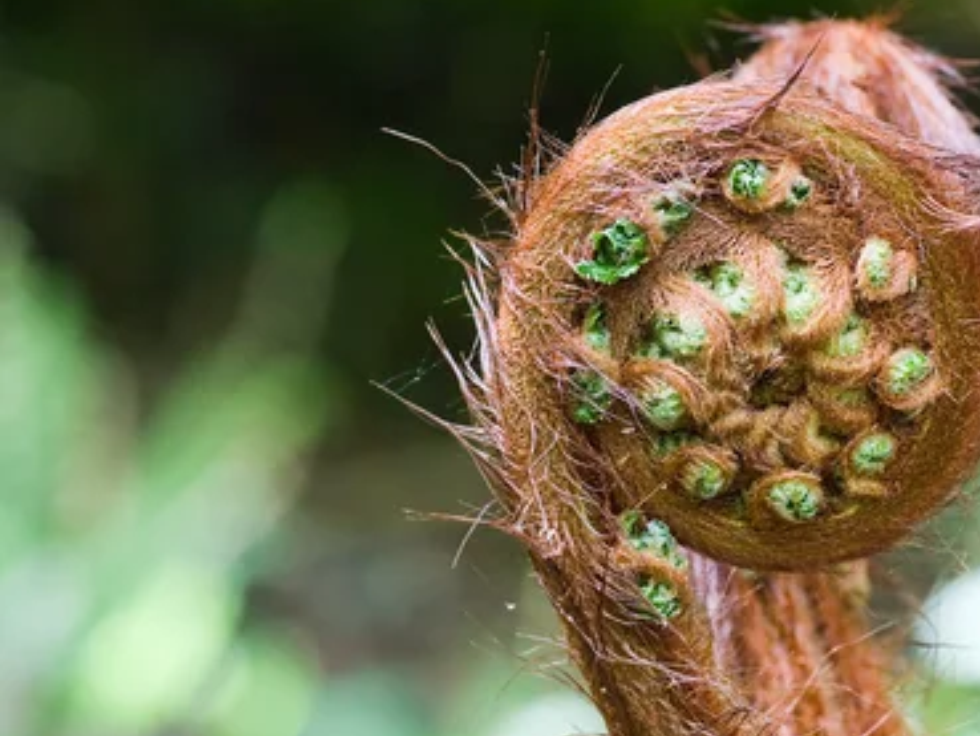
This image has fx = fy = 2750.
| the cluster of green buds at (771, 346) width estimate | 1.6 inches |
| depth of the brown fuzzy coil at (774, 320) | 11.8 inches |
